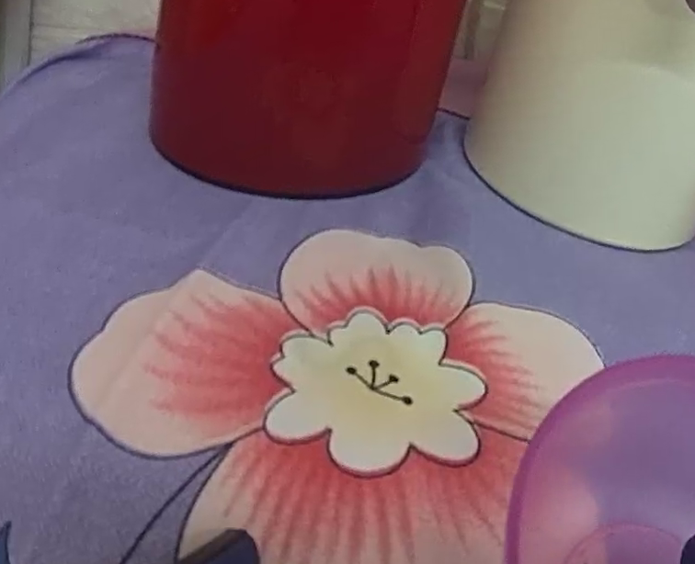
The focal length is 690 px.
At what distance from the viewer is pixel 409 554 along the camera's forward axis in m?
0.158

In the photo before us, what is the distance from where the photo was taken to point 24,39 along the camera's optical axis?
43.9cm

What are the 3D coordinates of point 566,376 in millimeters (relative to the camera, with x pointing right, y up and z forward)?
(72, -31, 217)

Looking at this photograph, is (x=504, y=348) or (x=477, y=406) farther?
(x=504, y=348)

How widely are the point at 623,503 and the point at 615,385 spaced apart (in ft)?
0.103

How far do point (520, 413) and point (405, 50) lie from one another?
154 mm

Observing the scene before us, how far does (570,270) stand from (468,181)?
71 millimetres

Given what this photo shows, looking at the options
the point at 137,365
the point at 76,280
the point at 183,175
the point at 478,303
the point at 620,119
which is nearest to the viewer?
the point at 137,365

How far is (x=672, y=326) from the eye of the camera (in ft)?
0.822

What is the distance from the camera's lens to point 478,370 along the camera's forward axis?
0.211 meters

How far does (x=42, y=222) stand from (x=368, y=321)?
12.8 centimetres

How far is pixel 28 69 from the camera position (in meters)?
0.345

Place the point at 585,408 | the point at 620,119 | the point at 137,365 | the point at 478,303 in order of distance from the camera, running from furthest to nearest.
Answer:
1. the point at 620,119
2. the point at 478,303
3. the point at 137,365
4. the point at 585,408

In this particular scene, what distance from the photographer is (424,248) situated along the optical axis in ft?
0.858

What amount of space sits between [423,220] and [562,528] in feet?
0.508

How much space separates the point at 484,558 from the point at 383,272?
11.3 centimetres

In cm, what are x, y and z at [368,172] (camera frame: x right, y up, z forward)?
(0.8, 4.7, 29.2)

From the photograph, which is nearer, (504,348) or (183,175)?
(504,348)

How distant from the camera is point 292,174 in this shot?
28.0 centimetres

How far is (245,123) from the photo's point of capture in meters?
0.269

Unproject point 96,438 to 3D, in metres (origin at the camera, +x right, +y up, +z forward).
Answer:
(-0.067, -0.039, 0.170)

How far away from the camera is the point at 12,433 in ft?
0.545

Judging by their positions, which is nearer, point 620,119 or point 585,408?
point 585,408
